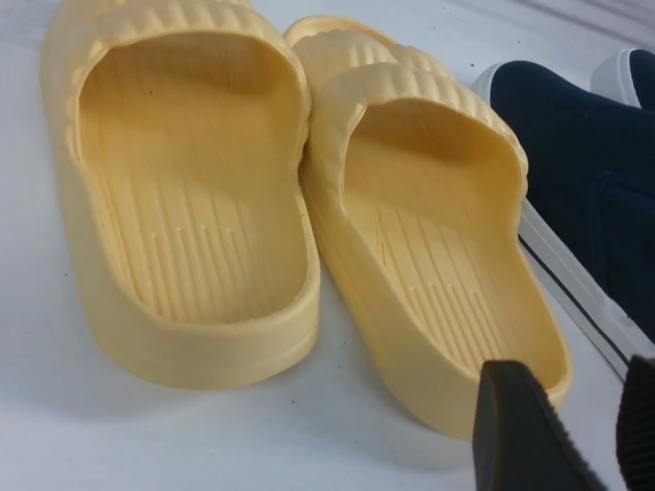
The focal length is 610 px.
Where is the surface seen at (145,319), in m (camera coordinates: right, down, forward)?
(-0.053, 0.022, 0.182)

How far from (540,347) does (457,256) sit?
53 mm

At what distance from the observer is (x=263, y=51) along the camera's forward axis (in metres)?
0.258

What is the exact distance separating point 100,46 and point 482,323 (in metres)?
0.176

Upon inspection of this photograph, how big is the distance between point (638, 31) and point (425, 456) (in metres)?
0.511

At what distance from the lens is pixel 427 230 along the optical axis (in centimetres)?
27.5

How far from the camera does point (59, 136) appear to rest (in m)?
0.221

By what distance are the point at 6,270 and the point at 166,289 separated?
58mm

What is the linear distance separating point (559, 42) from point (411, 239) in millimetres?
319

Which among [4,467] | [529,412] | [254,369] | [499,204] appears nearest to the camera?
[529,412]

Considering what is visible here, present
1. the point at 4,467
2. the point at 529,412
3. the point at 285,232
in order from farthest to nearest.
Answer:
the point at 285,232
the point at 4,467
the point at 529,412

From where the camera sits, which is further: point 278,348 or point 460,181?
point 460,181

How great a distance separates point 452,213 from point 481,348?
71 millimetres

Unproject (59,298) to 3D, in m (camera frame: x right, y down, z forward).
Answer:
(-0.093, 0.018, 0.216)

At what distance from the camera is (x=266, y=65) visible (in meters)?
0.263

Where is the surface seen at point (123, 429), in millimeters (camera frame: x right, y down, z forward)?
(-63, 57, 193)

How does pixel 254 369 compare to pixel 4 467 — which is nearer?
pixel 4 467

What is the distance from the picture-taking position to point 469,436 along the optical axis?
212mm

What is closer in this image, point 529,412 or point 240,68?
point 529,412

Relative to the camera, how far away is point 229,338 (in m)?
0.193

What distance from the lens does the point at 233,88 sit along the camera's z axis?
11.23 inches

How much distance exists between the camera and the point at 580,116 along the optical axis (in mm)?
327

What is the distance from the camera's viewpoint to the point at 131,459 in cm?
18.8
